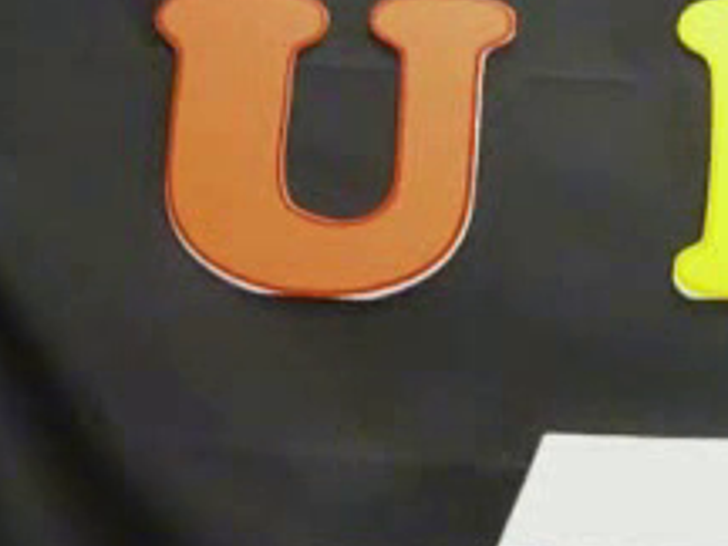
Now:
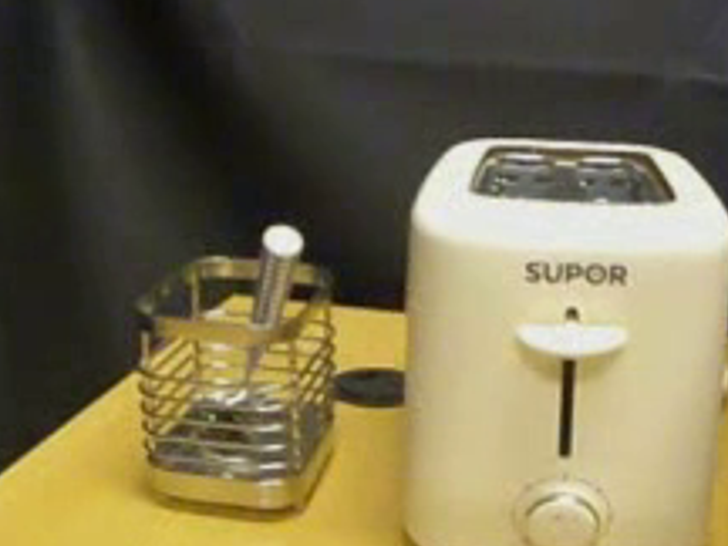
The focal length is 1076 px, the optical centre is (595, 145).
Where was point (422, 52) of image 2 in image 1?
[275, 447]
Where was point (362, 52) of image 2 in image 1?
[225, 445]
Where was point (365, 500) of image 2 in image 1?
out of view
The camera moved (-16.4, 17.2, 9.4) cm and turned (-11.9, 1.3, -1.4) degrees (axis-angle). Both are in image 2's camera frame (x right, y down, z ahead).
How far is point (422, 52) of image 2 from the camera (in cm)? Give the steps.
Match in image 1: (275, 447)
Lens distortion: too large to triangulate
Estimated depth ≈ 76.7 cm
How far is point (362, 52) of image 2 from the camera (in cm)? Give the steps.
Match in image 1: (225, 445)
Lens distortion: too large to triangulate
Estimated depth ≈ 76.2 cm
